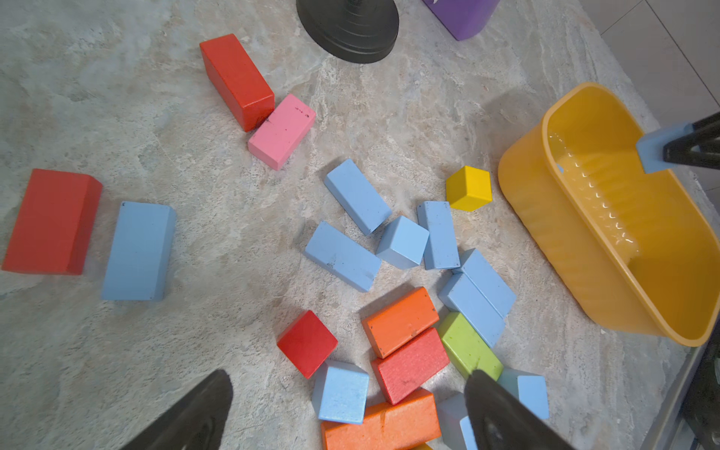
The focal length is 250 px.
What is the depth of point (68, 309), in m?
0.153
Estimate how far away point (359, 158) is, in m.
0.236
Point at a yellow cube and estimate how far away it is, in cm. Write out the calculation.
Position in the image: (468, 189)
Edges: (468, 166), (470, 211)
Size in the image = √((470 − 468)² + (211 − 166)²) = 45 px
Actual size ≈ 4.2 cm
Distance from the camera = focal length × actual size ÷ size in the image = 250 × 4.2 ÷ 45 = 23.3 cm
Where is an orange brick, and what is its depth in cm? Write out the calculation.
Position in the image: (400, 321)
Edges: (370, 341), (432, 303)
Size in the image = √((432 − 370)² + (341 − 303)²) = 73 px
Actual size ≈ 5.9 cm
Distance from the camera = focal length × actual size ÷ size in the image = 250 × 5.9 ÷ 73 = 20.2 cm
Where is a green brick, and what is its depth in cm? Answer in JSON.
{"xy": [468, 347], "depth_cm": 20.8}
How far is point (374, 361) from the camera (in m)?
0.194
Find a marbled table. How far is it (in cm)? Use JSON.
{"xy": [97, 97], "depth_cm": 18.4}
